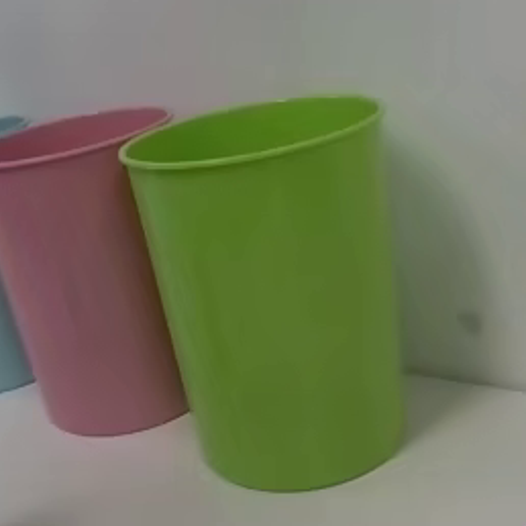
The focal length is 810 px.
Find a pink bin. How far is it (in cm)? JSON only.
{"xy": [64, 229], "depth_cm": 54.9}
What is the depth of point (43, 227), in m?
0.549
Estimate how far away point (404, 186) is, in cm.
56.5
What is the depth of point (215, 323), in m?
0.475
